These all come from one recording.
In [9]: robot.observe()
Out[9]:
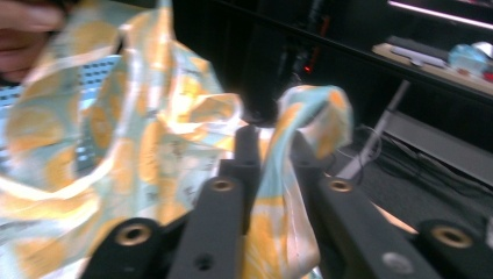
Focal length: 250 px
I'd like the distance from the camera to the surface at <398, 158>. 1.72 metres
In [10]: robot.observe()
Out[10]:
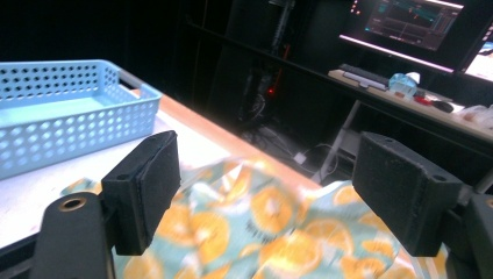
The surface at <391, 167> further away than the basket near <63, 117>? no
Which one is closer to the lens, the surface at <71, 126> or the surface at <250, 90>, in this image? the surface at <71, 126>
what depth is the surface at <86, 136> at 0.38 metres
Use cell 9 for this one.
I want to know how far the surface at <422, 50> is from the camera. 1.10 metres
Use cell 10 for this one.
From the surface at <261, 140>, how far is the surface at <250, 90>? 0.40 metres
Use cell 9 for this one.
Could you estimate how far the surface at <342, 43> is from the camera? 0.99 metres
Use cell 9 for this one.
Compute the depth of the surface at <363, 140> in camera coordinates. 1.68 metres
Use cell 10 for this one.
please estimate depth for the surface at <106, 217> 0.06 metres
